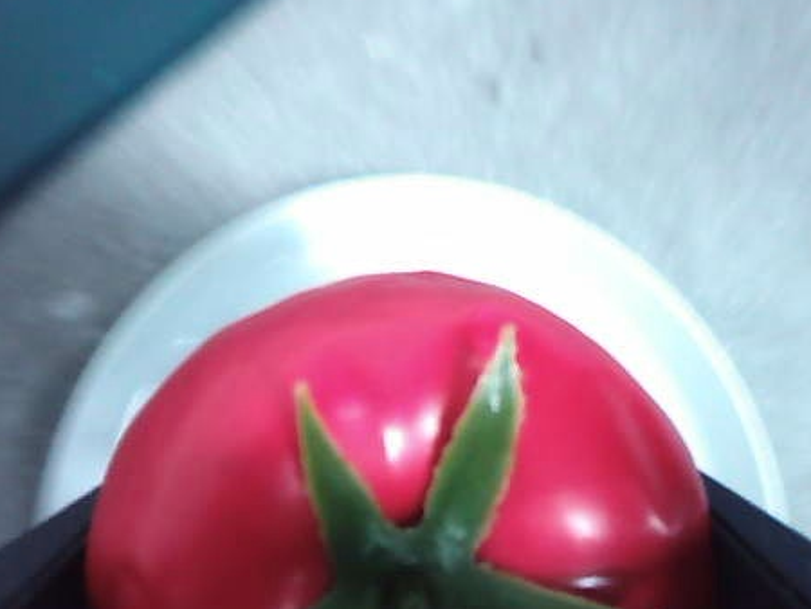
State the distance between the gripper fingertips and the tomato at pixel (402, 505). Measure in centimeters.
3.4

